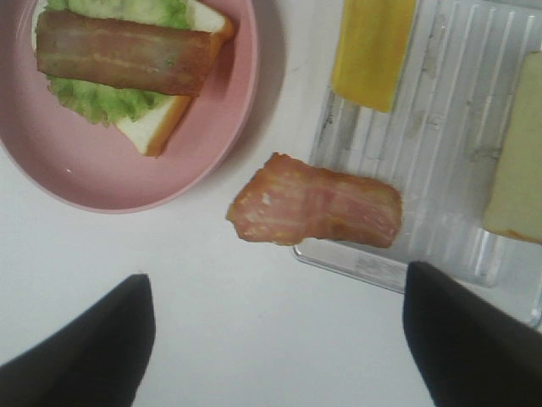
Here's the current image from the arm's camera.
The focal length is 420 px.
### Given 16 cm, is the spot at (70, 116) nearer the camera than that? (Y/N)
N

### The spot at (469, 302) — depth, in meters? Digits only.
0.094

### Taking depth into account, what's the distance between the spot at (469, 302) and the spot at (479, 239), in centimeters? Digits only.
19.3

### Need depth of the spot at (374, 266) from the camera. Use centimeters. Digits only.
27.9

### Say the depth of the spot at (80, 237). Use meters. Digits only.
0.322

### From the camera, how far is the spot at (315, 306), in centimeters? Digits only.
28.8

